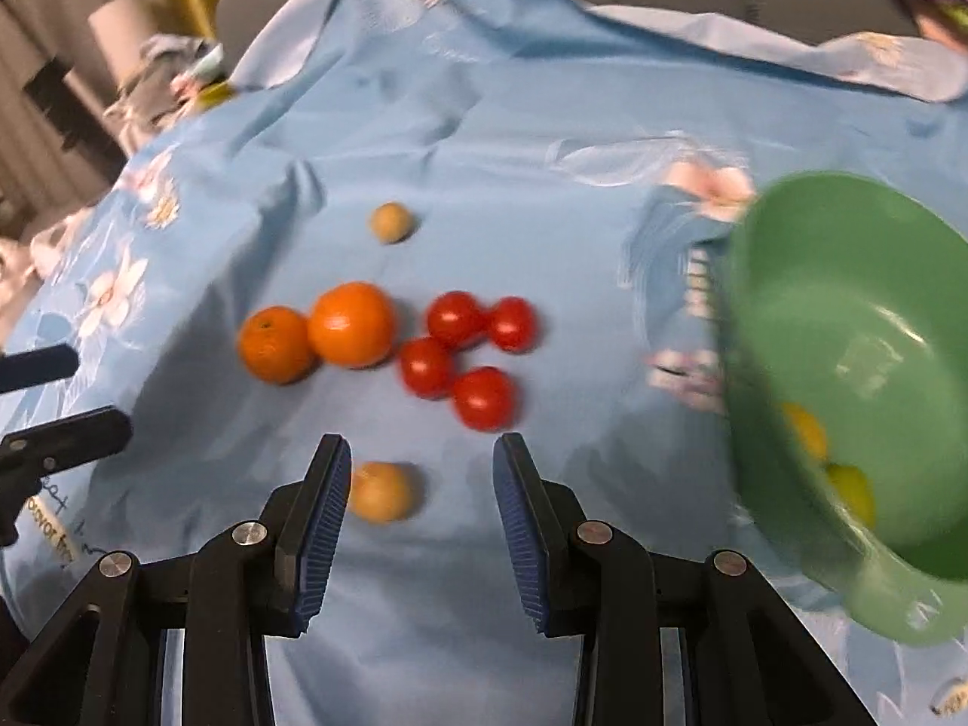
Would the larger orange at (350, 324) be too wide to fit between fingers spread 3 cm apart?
Yes.

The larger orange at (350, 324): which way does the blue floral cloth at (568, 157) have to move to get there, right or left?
Left.

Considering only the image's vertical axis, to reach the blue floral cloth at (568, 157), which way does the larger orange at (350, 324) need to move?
Up.

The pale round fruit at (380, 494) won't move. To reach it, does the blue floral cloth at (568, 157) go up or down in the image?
Down.

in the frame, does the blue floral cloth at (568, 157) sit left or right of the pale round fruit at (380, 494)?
Right.

